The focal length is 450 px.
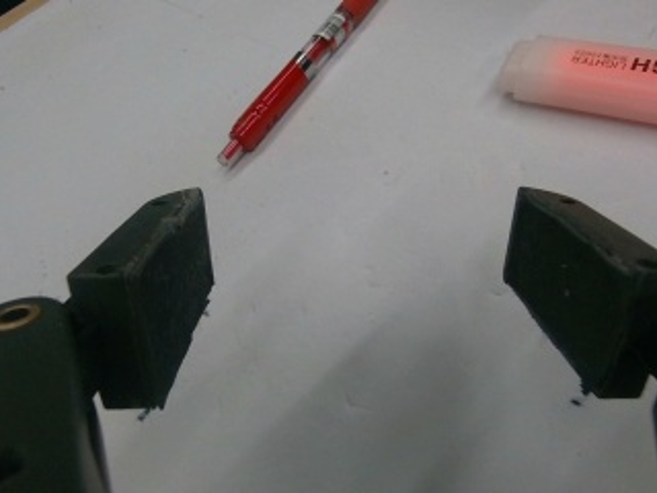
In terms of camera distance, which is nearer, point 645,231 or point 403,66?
point 645,231

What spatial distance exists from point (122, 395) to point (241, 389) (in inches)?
2.16

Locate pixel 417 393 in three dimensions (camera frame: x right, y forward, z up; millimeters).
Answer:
(23, 116, -39)

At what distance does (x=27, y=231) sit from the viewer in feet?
0.633

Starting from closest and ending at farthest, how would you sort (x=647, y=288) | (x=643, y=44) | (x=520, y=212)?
(x=647, y=288) → (x=520, y=212) → (x=643, y=44)

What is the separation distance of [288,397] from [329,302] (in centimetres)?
3.0

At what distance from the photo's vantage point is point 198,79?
22.6 centimetres

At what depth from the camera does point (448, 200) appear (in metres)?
0.147

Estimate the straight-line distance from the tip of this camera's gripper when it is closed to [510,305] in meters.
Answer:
0.051

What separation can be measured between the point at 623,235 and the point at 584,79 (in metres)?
0.087

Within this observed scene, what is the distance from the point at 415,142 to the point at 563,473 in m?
0.113

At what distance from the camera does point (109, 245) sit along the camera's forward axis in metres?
0.082

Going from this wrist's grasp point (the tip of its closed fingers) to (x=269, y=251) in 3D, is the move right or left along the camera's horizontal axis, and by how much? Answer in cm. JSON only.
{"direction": "left", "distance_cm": 2.7}

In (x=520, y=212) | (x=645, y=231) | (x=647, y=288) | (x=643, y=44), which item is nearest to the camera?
(x=647, y=288)

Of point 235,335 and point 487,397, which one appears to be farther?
point 235,335

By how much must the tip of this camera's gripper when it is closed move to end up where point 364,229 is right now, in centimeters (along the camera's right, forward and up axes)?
(0.5, 4.2, 0.1)

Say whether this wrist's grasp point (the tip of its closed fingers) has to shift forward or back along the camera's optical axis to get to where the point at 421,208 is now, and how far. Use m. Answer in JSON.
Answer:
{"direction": "forward", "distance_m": 0.040}

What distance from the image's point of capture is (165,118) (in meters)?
0.214

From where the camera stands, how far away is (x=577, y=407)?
0.344 feet

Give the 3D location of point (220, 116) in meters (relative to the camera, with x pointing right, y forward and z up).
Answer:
(-0.049, 0.204, 0.059)

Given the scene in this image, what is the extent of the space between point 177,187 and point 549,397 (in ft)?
0.498

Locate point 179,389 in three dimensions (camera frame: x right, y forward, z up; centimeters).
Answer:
(-4.5, 13.4, -4.3)

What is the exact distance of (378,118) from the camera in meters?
0.177

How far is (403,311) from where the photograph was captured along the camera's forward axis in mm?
130

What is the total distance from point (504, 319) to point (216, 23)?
0.226 metres

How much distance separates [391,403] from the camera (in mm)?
117

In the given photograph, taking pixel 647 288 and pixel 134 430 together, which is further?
pixel 134 430
